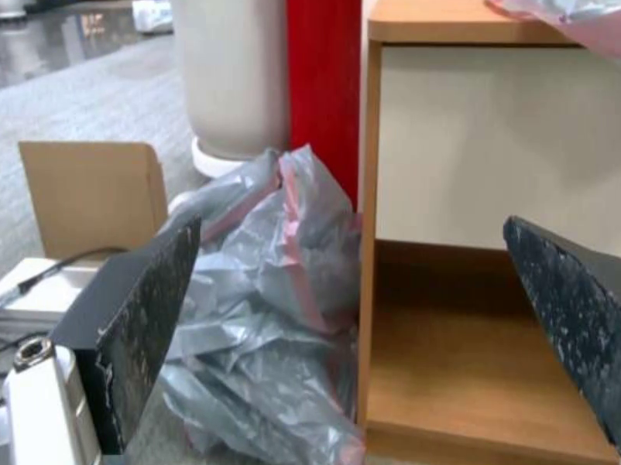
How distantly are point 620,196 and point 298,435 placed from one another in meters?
0.348

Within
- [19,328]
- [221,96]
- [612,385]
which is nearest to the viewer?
[612,385]

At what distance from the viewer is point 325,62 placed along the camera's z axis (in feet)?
2.598

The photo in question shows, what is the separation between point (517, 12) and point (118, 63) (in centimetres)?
276.2

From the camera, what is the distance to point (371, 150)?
0.362 m

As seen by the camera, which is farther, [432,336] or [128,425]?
[432,336]

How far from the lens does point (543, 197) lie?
1.123 feet

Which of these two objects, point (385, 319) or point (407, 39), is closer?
point (407, 39)

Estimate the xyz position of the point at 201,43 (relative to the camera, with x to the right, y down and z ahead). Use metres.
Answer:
(-0.265, -0.344, 0.913)

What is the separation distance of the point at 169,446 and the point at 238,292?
201mm

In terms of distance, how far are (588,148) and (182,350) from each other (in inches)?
18.67

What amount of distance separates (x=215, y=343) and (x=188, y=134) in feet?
3.695

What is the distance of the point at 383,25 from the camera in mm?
309

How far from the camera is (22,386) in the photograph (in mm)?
69

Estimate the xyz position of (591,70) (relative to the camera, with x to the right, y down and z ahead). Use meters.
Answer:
(0.226, -0.098, 0.295)

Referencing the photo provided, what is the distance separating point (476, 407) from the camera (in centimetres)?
49.3

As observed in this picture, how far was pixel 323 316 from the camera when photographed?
0.503 meters

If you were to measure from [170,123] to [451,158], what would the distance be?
1.462m

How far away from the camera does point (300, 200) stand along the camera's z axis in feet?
1.567

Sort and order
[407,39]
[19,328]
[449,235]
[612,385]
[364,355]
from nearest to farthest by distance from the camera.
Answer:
[612,385], [407,39], [449,235], [364,355], [19,328]

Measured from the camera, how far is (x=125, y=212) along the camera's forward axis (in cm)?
80.1

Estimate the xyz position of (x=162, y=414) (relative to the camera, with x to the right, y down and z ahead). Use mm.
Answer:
(-223, 206, 576)
